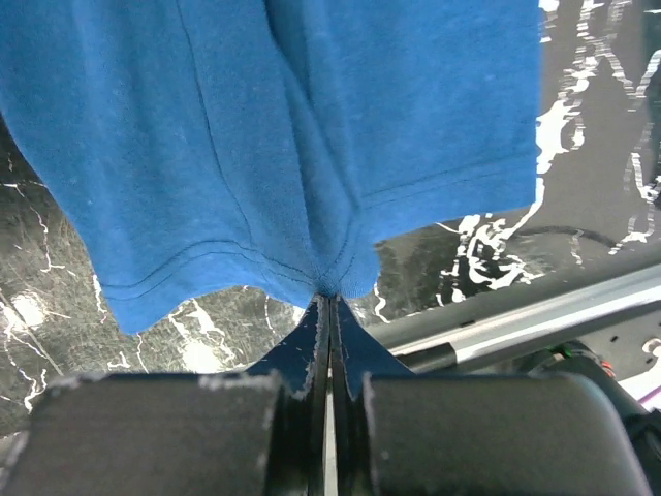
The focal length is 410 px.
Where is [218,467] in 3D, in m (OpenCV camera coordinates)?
(-0.009, 0.016, 0.030)

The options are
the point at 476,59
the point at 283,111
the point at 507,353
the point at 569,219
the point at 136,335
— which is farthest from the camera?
the point at 507,353

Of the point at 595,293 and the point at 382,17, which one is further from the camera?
the point at 595,293

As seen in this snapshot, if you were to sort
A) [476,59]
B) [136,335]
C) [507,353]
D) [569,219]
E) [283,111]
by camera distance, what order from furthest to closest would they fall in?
1. [507,353]
2. [569,219]
3. [136,335]
4. [476,59]
5. [283,111]

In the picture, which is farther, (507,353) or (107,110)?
(507,353)

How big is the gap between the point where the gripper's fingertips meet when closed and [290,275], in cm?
3.5

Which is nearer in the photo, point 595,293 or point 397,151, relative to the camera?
point 397,151

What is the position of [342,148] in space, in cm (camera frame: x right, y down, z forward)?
(0.3, -4.2, 16.4)

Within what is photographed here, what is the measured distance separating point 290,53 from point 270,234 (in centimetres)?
7.0

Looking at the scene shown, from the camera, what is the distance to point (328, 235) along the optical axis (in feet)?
0.547

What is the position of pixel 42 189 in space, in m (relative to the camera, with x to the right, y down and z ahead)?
(-0.120, -0.026, 0.165)

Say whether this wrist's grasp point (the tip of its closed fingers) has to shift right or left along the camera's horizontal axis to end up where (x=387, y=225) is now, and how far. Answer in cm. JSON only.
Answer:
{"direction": "right", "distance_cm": 2.8}

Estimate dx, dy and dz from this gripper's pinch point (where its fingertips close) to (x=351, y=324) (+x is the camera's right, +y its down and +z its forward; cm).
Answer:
(0.6, 0.1, -3.8)

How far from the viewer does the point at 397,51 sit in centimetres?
16.3

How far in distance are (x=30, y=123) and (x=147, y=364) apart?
0.431 feet

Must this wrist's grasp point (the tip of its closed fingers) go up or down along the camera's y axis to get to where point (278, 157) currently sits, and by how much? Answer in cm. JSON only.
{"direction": "up", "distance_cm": 5.5}

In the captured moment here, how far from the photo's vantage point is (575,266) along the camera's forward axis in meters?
0.260

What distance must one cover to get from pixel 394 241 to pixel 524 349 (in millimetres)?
138

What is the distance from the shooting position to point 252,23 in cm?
13.7

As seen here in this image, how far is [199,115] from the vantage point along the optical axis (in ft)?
0.499

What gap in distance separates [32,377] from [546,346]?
0.312 m

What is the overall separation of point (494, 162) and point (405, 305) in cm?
9.5

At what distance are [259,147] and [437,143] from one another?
3.30 inches

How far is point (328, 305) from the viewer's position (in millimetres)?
132

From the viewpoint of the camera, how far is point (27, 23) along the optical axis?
13.0 centimetres

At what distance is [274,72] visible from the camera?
0.471ft

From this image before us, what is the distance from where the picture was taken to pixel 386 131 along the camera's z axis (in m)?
0.179
